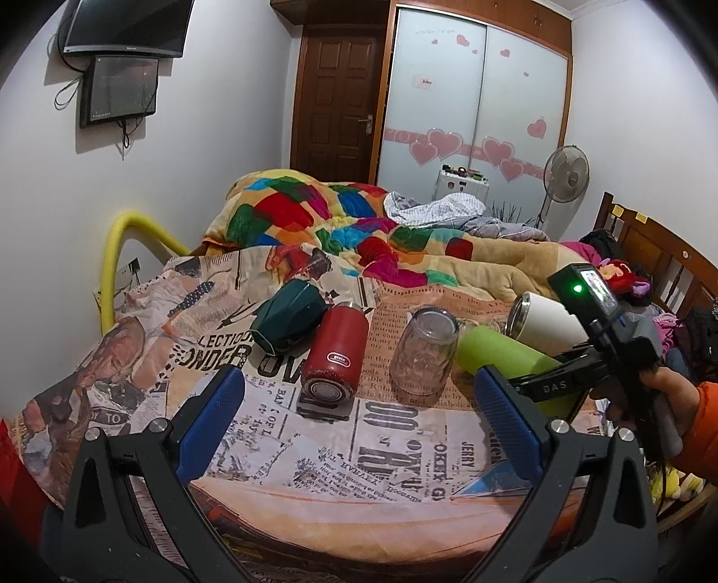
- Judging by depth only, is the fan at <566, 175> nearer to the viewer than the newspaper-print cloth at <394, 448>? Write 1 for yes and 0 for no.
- 0
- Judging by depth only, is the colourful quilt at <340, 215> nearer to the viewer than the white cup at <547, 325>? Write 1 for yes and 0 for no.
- 0
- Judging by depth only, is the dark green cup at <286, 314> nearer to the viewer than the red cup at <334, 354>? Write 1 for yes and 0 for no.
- 0
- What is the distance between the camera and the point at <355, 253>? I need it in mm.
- 792 millimetres
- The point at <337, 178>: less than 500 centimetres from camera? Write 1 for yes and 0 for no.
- 1
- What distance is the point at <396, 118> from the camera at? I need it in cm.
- 178.7 centimetres
